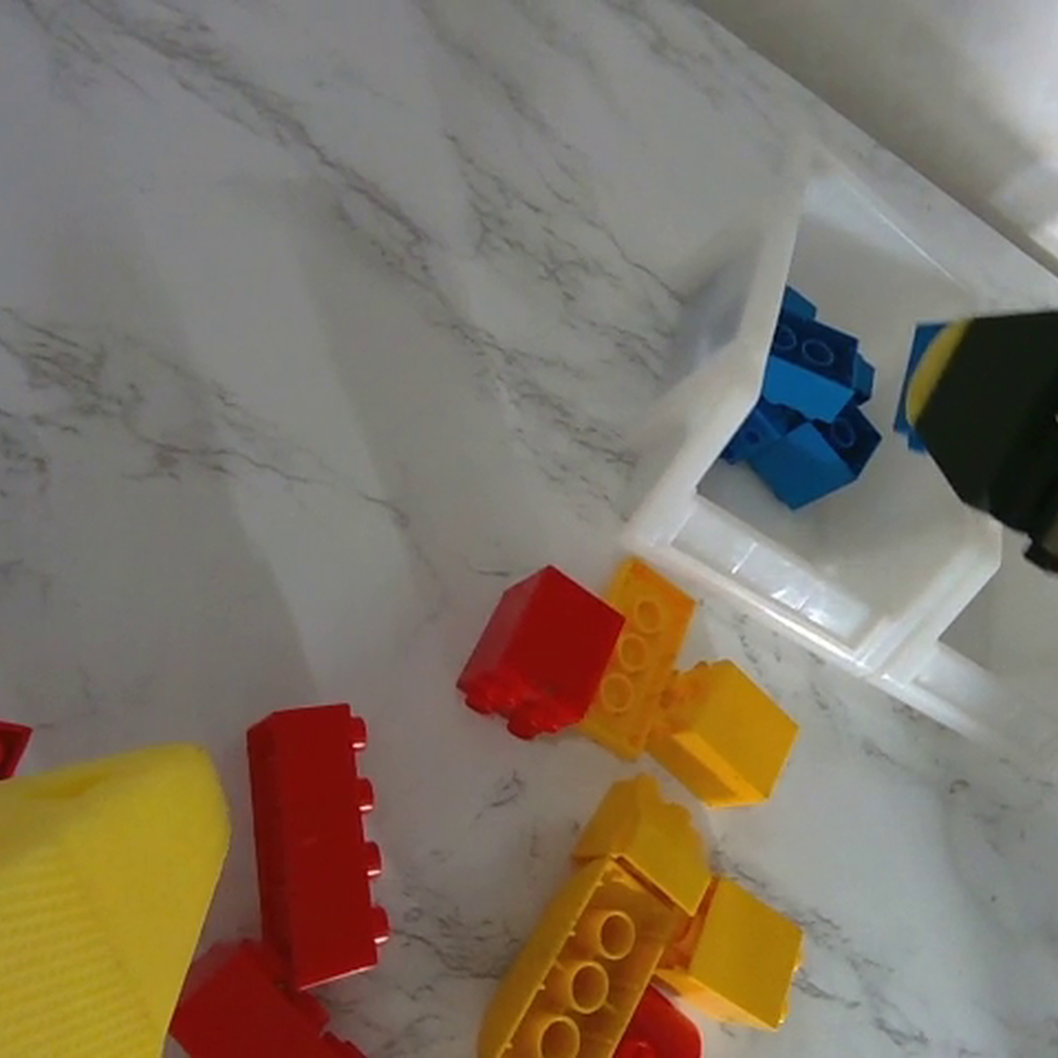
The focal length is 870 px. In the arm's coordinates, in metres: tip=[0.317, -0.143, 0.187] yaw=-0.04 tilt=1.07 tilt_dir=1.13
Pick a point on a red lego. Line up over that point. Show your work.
Red lego: at (309, 871)
Where the gripper would land: (298, 849)
Offset right in the picture: about 0.003 m
Offset up in the picture: about -0.005 m
Picture right, in the arm's axes = (cos(yaw), sin(yaw)) = (cos(-0.04), sin(-0.04)) = (0.999, -0.040)
Picture up, in the arm's axes = (-sin(yaw), cos(yaw)) = (0.040, 0.999)
Move = offset right * picture right + offset up * picture up = 0.003 * (0.999, -0.040) + (-0.005) * (0.040, 0.999) = (0.003, -0.005) m
Target = tip + move = (0.317, -0.143) + (0.003, -0.005) = (0.320, -0.148) m
Distance to move = sqrt(0.003^2 + (-0.005)^2) = 0.006 m
Already lined up (within 0.02 m)? 0.006 < 0.02, so yes
